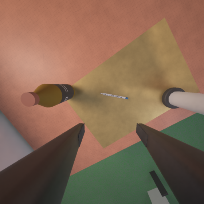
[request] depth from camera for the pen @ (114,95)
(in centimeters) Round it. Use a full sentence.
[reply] The depth of the pen @ (114,95) is 38 centimeters.
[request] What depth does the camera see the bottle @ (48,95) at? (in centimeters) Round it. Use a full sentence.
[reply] The bottle @ (48,95) sits 22 centimeters from the camera.
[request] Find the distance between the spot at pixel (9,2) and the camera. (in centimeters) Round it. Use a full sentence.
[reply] The z-distance from the camera to the spot at pixel (9,2) is 32 centimeters.
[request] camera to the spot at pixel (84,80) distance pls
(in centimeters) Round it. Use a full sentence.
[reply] Seen from the camera, the spot at pixel (84,80) lies at a depth of 37 centimeters.
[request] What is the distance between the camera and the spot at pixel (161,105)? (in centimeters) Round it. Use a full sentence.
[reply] The spot at pixel (161,105) has a depth from the camera of 39 centimeters.
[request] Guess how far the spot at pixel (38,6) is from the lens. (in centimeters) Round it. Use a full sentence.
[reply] The spot at pixel (38,6) sits 33 centimeters from the camera.
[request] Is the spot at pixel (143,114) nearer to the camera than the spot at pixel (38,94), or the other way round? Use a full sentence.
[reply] Of the spot at pixel (38,94) and the spot at pixel (143,114), nearest the camera position is the spot at pixel (38,94).
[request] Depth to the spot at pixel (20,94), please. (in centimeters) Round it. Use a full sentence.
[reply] Along the camera's viewing axis, the spot at pixel (20,94) is 39 centimeters out.
